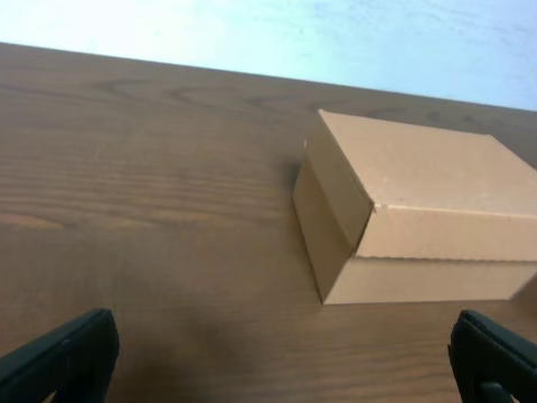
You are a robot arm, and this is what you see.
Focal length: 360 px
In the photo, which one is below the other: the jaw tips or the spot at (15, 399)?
The spot at (15, 399) appears below the jaw tips in the photo.
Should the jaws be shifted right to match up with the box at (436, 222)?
Yep.
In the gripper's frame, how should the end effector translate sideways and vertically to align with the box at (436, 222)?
Move the gripper 4.0 in right and 1.7 in down.
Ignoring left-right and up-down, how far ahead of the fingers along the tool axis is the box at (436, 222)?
About 5.3 in along the axis.
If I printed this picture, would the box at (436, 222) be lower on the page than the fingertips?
Nope.
